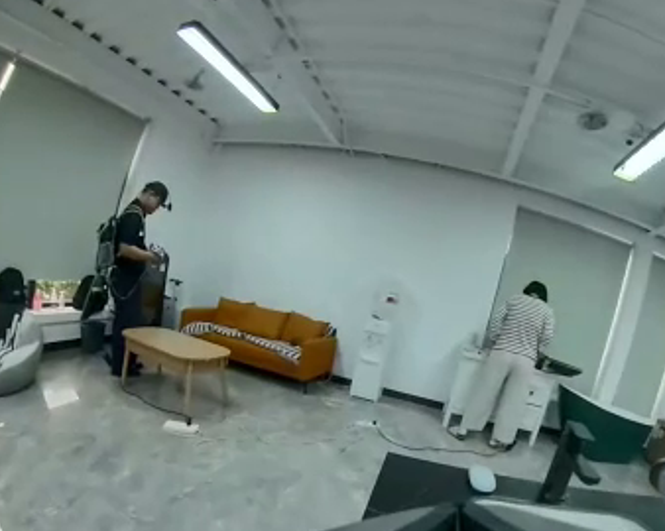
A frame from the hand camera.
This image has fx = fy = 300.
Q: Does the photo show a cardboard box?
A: Nope
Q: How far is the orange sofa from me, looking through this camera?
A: 3.42 m
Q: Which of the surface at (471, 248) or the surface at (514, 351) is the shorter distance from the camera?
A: The surface at (514, 351)
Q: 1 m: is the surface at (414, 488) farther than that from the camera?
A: Nope
